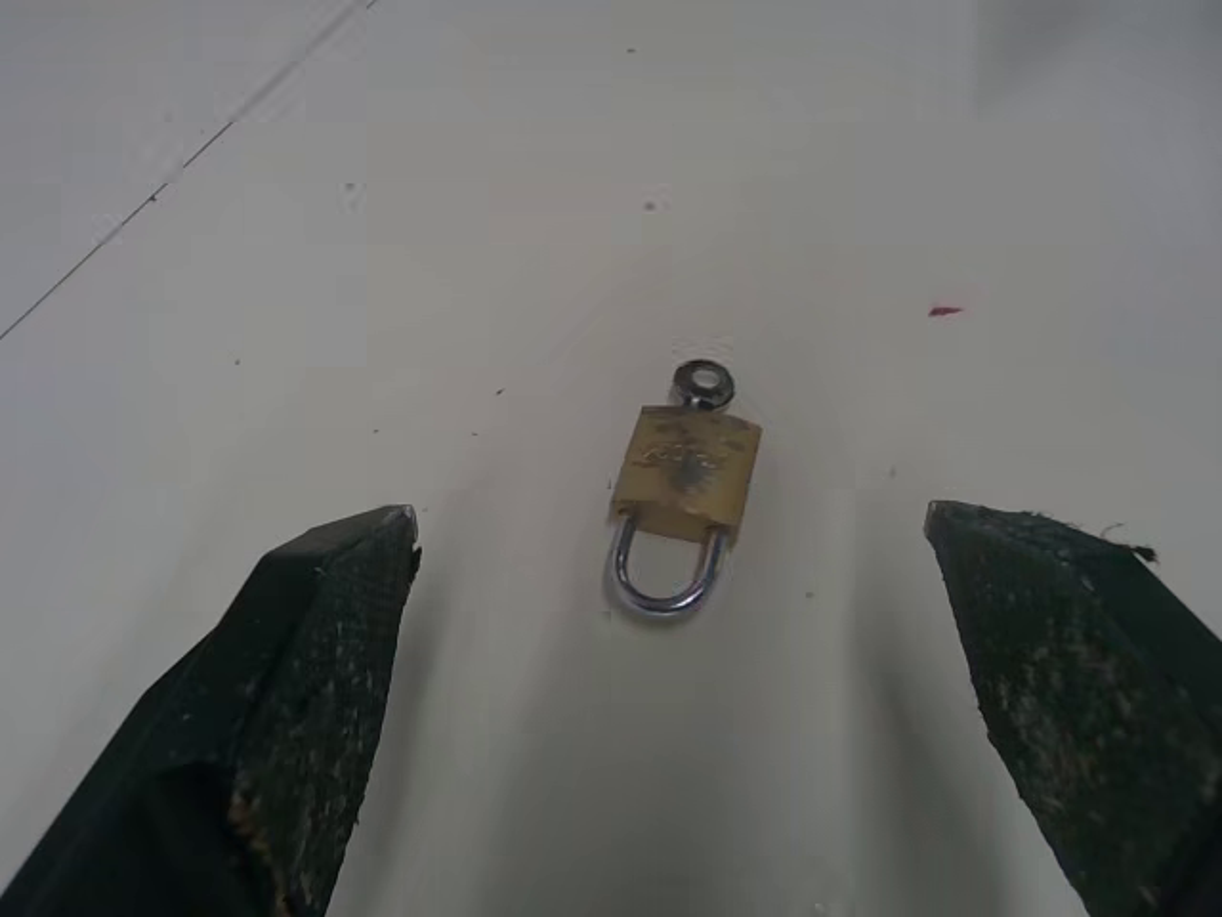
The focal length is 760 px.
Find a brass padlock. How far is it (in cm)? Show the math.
Position in the image: (684, 476)
Edges: (622, 471), (744, 510)
Apparent size = sqrt((744 - 622)^2 + (510 - 471)^2) = 128 px
Actual size ≈ 2.2 cm
Distance = focal length * actual size / apparent size = 760 * 2.2 / 128 = 13.1 cm
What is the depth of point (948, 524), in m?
0.097
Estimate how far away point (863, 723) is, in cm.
11.2
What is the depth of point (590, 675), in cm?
12.1
